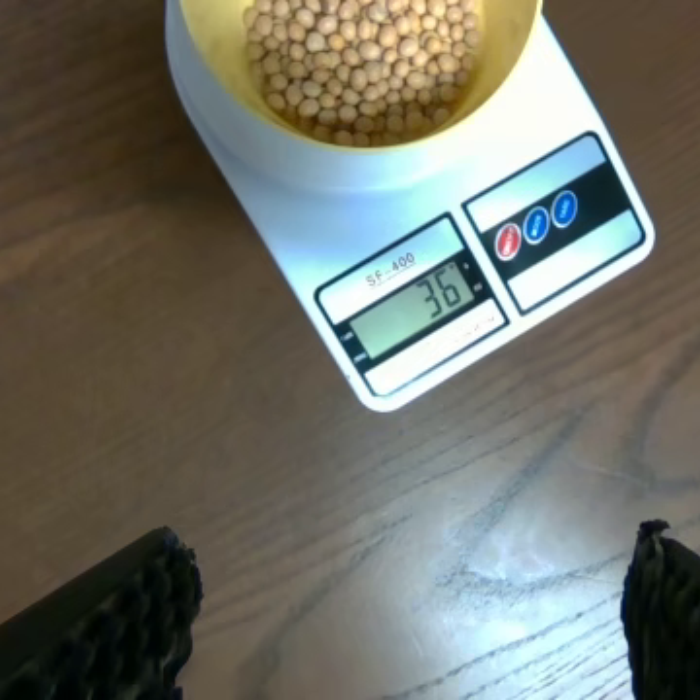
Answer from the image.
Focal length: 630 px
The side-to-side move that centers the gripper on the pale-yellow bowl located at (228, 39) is 2.6 in to the left.
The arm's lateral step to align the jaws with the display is 0.3 in to the right.
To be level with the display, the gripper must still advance 7.2 in.
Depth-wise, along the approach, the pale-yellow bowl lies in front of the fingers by 7.1 in.
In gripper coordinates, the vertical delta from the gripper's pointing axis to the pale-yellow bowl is 2.9 in up.
